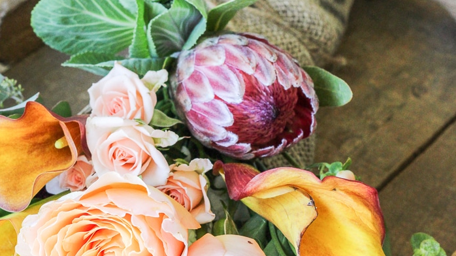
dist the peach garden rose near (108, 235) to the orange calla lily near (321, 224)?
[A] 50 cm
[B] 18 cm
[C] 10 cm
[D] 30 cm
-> C
